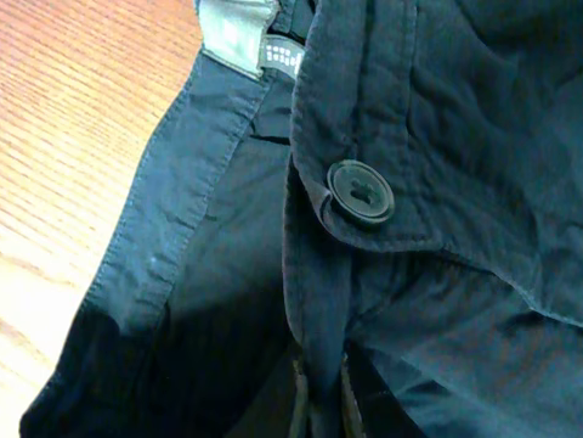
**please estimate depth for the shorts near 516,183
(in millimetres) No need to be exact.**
Approx. 167 millimetres

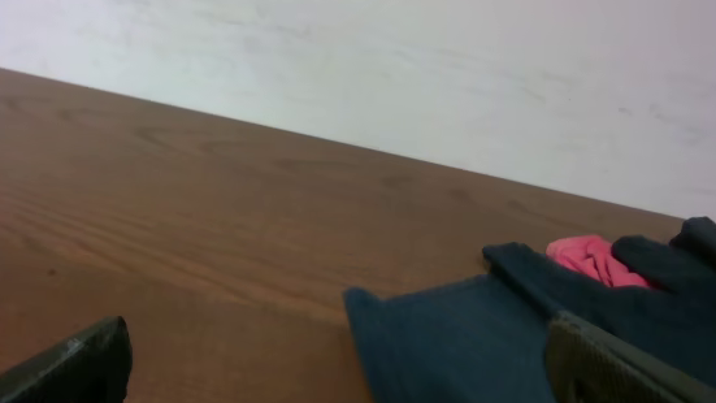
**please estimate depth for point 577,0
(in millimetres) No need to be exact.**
Approx. 508 millimetres

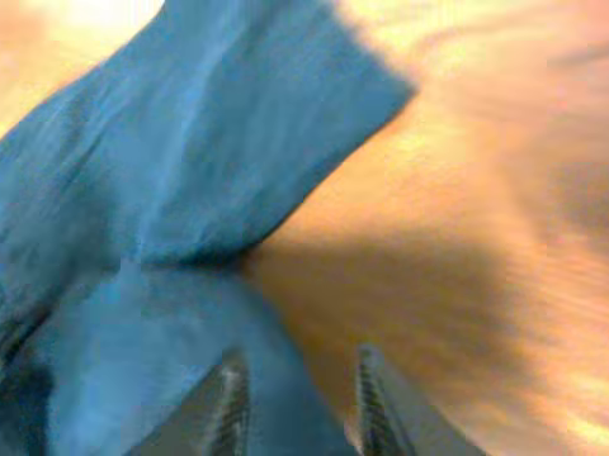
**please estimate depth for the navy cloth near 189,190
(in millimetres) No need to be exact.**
Approx. 368 millimetres

